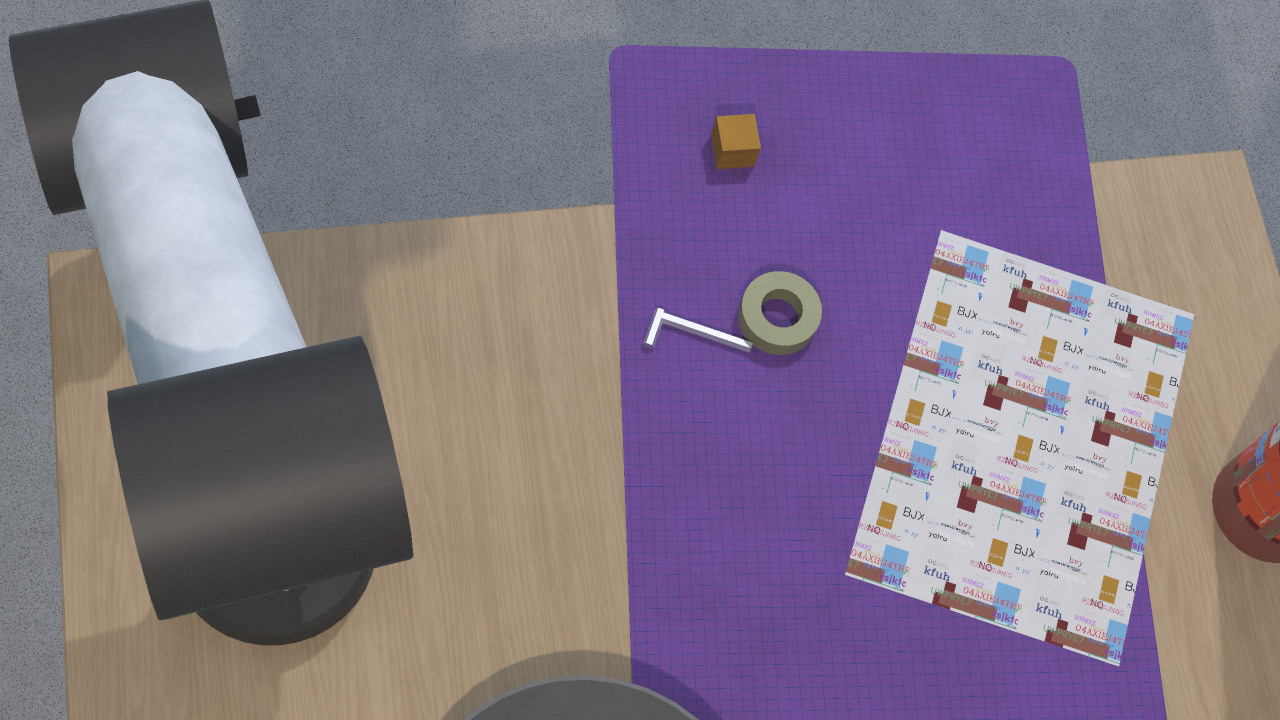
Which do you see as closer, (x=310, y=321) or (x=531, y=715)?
(x=531, y=715)

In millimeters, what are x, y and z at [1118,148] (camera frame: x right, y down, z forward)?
(574, -254, 2312)

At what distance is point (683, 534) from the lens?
1403mm

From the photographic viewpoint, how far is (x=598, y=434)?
4.678 ft

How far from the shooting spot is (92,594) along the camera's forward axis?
1340 millimetres

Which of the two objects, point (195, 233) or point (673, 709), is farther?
point (673, 709)

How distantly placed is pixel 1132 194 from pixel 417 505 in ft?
2.061

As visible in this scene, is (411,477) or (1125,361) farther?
(1125,361)

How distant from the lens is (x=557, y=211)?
4.890 ft

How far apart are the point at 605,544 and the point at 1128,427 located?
41.5cm

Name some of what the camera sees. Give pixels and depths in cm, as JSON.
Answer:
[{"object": "block", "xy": [735, 141], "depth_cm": 149.5}]

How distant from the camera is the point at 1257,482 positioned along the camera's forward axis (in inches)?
54.47

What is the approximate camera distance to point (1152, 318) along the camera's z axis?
59.54 inches

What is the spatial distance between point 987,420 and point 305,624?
1.745ft

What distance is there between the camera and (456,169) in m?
2.203

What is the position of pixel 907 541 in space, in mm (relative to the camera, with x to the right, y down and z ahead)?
(197, 134, 1420)

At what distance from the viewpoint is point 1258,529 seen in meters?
1.409

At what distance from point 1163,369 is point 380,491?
831mm
